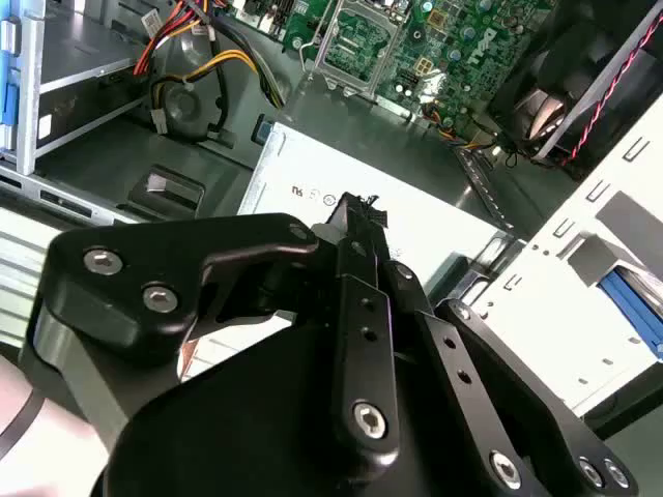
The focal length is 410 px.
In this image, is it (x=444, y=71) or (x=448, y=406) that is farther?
(x=444, y=71)

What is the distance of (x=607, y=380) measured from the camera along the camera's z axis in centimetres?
49.5

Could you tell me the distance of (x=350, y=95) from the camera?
0.30 meters

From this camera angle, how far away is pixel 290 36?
29.8 cm

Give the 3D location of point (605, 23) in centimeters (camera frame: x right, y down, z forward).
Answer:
(12.9, -10.4, 19.0)

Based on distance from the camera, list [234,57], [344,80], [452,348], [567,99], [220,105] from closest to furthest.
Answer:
[452,348], [567,99], [234,57], [344,80], [220,105]

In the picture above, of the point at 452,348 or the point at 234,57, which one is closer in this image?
the point at 452,348

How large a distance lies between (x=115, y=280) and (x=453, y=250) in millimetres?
186

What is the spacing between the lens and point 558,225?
19.5cm

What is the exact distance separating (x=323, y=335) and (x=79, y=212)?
0.18 m

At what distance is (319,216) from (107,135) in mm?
194

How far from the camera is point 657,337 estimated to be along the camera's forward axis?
0.30 metres

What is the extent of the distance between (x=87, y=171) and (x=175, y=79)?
0.09 meters

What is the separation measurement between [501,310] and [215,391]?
19.7 cm

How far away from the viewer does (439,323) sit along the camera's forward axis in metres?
0.10

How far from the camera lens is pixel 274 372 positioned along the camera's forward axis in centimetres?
7.5

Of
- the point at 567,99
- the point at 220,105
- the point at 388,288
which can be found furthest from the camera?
the point at 220,105

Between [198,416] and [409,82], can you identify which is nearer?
[198,416]

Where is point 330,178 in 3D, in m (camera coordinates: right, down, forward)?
(0.001, -0.034, 0.206)

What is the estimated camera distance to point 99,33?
0.944 feet

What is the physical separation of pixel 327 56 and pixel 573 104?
0.17 m

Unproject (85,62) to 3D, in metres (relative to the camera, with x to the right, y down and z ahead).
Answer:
(-0.145, -0.109, 0.241)

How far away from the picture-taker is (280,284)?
0.360ft
